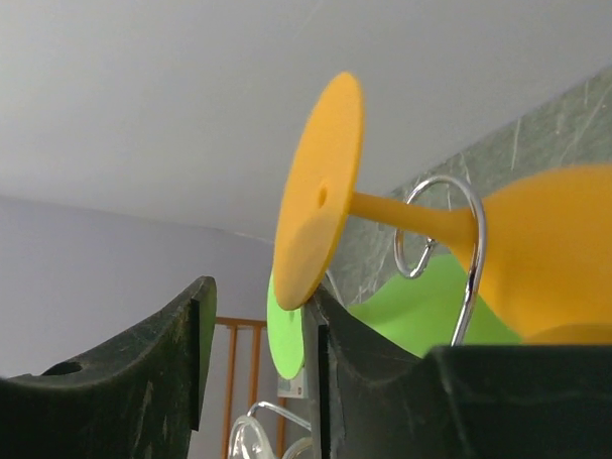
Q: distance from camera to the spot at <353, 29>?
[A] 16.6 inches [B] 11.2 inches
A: [A] 16.6 inches
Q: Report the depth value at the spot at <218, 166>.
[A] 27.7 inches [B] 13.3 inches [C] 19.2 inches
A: [A] 27.7 inches
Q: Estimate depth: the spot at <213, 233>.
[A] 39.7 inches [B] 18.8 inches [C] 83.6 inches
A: [A] 39.7 inches
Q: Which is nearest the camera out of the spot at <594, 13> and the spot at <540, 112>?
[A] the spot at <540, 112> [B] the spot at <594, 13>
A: [B] the spot at <594, 13>
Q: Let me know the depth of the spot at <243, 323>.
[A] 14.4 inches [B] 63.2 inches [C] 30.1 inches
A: [C] 30.1 inches
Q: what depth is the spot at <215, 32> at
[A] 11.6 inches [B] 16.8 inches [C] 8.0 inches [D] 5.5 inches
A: [B] 16.8 inches
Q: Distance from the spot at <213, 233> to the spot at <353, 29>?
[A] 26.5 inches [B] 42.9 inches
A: [A] 26.5 inches
